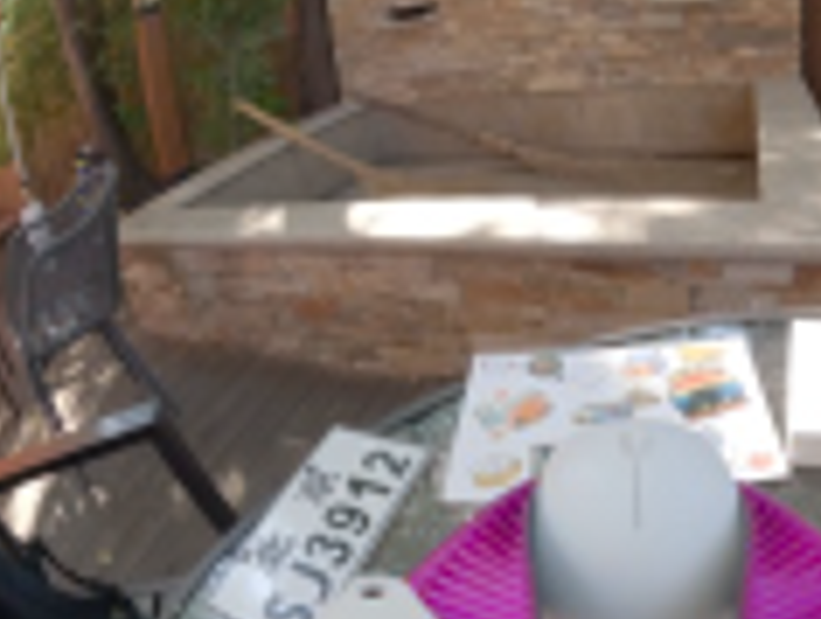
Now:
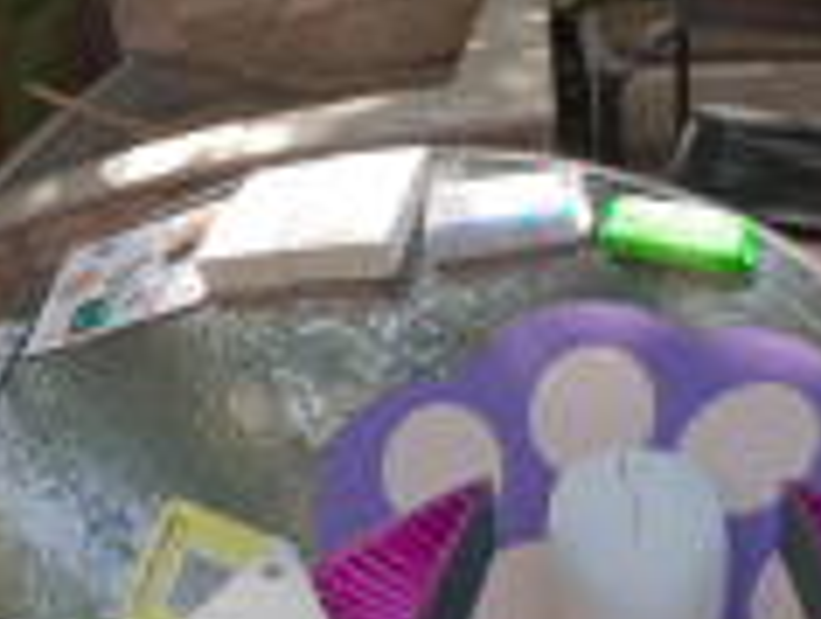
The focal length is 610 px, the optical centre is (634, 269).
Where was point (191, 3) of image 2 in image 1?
[427, 57]
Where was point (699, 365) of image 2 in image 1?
out of view
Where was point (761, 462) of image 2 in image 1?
out of view
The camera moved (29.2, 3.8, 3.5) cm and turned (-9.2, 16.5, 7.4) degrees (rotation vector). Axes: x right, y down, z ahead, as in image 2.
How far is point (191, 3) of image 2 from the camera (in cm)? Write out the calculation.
Match in image 1: (427, 57)
Lens distortion: too large to triangulate
Depth by eye ≈ 237.5 cm
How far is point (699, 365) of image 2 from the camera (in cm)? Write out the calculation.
Match in image 1: out of view, so can't triangulate
Depth by eye ≈ 29.2 cm
